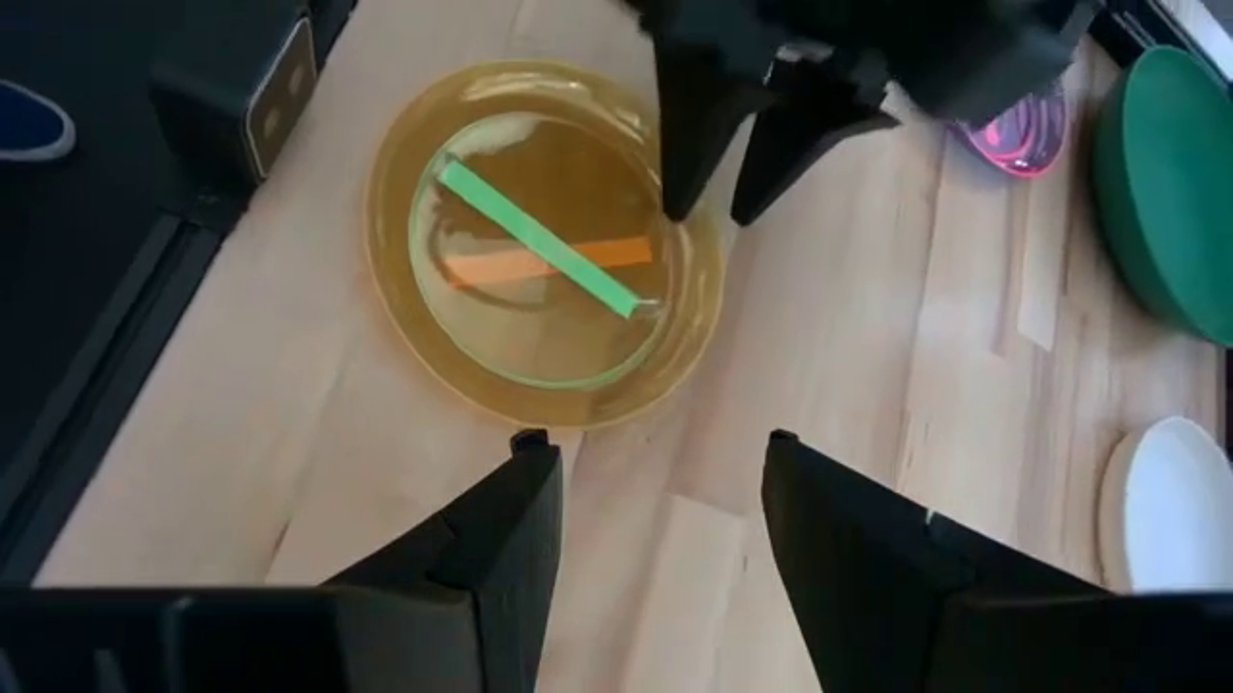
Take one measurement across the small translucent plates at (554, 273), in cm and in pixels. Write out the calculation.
True size ≈ 16.3 cm
Opposite edges: (443, 79), (634, 413)
Size in pixels = √((634 - 443)² + (413 - 79)²) = 385 px
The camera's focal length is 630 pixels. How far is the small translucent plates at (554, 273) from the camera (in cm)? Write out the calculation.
Depth = focal length · true size / size in pixels = 630 · 16.3 / 385 = 26.7 cm
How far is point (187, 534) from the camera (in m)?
0.197
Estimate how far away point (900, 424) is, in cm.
35.4
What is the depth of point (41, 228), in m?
0.190
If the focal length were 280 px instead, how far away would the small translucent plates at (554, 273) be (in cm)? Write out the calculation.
Depth = focal length · true size / size in pixels = 280 · 16.3 / 385 = 11.9 cm
